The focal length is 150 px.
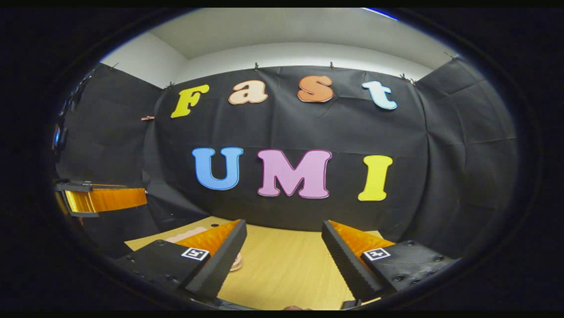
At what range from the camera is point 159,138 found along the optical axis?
658mm

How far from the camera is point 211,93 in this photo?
0.76m

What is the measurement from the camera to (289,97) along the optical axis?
2.286ft

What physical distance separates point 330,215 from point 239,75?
107.0 cm

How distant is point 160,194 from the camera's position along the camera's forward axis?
2.237 feet

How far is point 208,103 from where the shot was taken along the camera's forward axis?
2.505 ft

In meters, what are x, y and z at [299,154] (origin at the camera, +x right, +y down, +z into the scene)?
(0.084, -0.027, 0.705)

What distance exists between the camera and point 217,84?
762mm

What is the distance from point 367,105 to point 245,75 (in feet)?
2.38

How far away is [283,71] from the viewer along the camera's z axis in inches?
27.72

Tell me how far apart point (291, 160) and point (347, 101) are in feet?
1.50

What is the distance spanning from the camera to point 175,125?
2.293 feet

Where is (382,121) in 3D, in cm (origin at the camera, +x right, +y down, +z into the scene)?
(52.5, -23.9, 62.2)

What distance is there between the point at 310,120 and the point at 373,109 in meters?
0.36

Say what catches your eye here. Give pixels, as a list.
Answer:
- suitcase [185,235]
